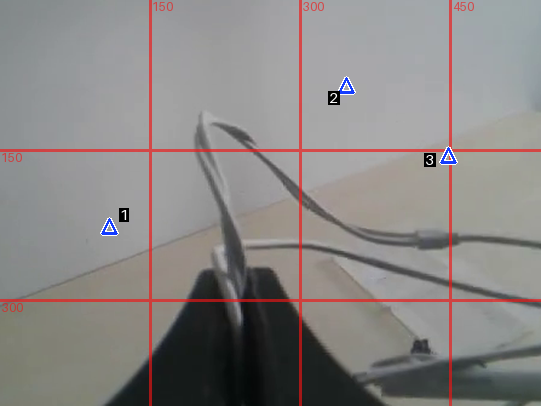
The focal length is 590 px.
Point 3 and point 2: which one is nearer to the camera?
point 2
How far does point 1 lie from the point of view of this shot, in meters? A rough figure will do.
0.66
